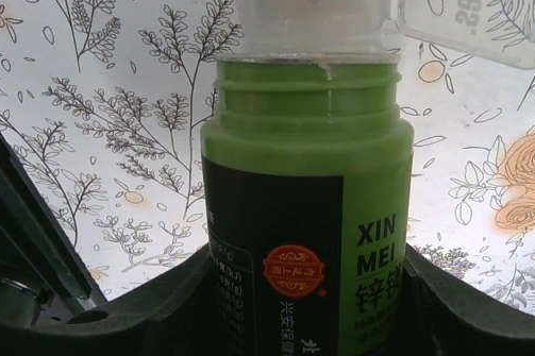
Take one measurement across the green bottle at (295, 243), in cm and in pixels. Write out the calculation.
Real span ~ 4.5 cm
Opposite edges: (210, 243), (404, 243)
Span in pixels = 404 - 210 = 194 px
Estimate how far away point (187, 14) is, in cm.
13.2
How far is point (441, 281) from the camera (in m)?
0.094
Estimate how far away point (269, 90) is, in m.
0.076
